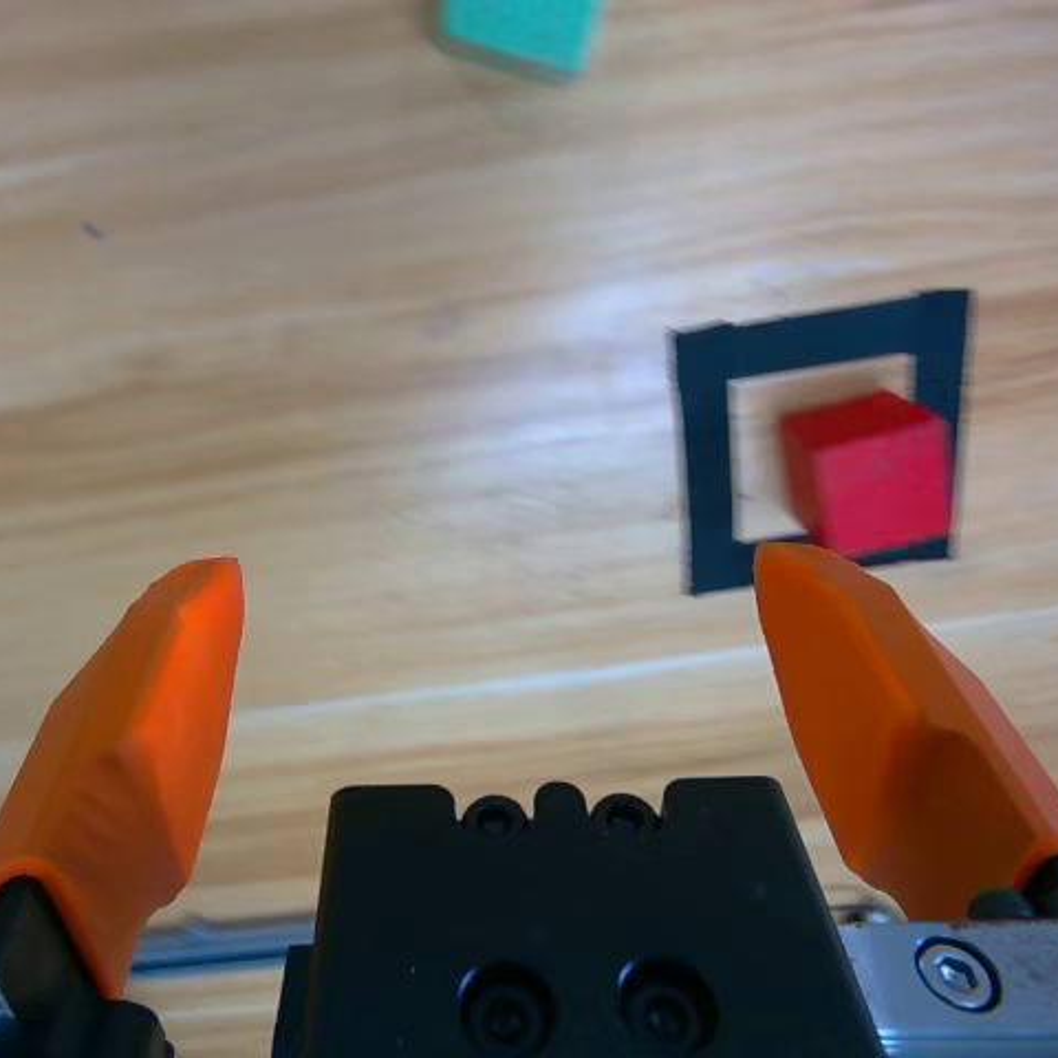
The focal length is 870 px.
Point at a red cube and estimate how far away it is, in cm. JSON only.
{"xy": [869, 457], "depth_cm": 27.4}
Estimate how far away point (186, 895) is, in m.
0.40
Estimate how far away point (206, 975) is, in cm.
42.2
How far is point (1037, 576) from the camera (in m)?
0.33
